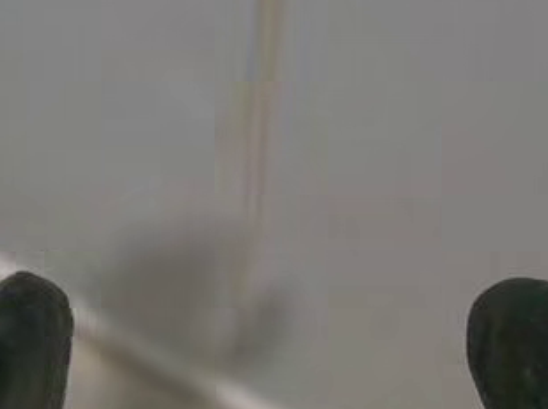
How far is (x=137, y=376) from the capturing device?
1.992 ft

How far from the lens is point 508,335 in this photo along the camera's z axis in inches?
3.54

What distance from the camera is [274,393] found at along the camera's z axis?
0.508 metres

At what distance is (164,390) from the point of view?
1.993 feet

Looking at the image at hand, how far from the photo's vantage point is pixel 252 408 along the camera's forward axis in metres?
0.548

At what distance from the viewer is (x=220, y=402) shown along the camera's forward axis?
562mm

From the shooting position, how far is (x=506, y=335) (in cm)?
9.0

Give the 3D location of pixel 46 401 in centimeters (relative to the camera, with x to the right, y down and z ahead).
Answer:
(-2.8, 2.4, 8.4)

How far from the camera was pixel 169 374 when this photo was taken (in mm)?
573

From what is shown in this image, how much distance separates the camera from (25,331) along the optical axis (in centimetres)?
7.9
